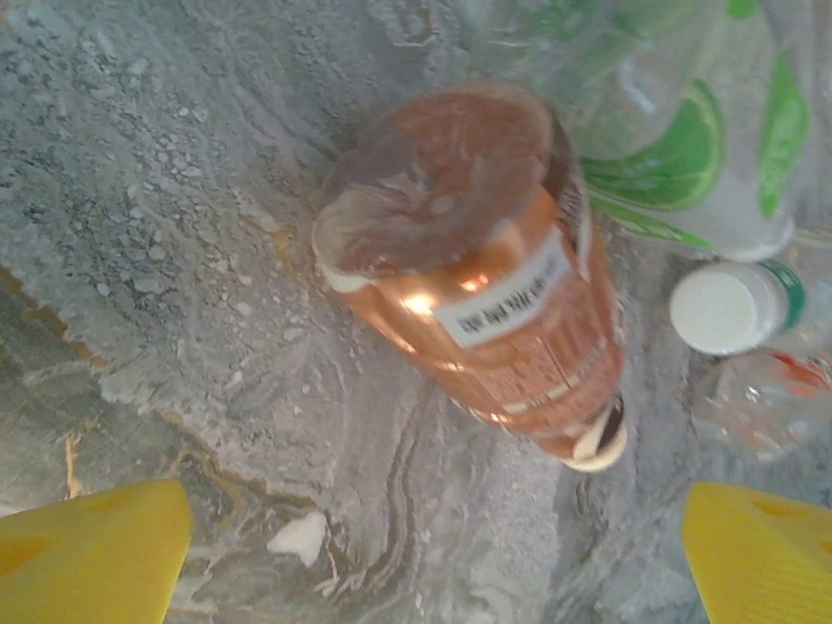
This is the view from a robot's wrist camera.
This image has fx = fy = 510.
Operator: Measuring in pixels up from the bottom edge of the photo, is the copper-labelled plastic bottle at 481,286 at a greater height than the green-labelled bottle at 676,143?
Robot: no
Operator: Suppose a robot labels objects in order along a horizontal pass, and the copper-labelled plastic bottle at 481,286 gets an earlier label than the small white chip at 299,536. Did it start at the left or right?
Robot: right
Operator: If this photo were flipped horizontally, left to right, would the green-labelled bottle at 676,143 be on the left or right side of the small white chip at 299,536?
Robot: left
Operator: Which way would a fan aimed from the green-labelled bottle at 676,143 at the copper-labelled plastic bottle at 481,286 push the air, left or right as seen by the camera?
Robot: left
Operator: Suppose the photo is turned upside down. Does the small white chip at 299,536 end up nearer the top than the green-labelled bottle at 676,143?
Robot: yes
